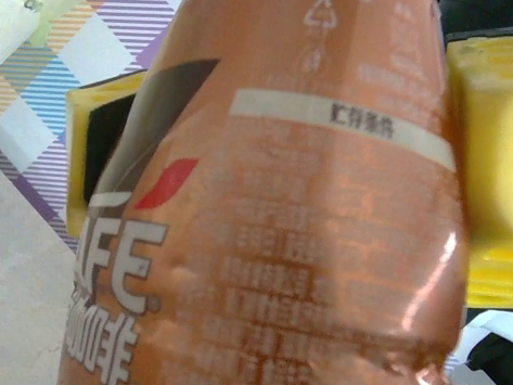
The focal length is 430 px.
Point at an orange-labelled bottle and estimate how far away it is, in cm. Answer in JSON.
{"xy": [264, 316], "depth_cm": 4.8}
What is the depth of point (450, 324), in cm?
5.4
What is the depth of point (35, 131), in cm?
68.1
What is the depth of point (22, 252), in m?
0.54
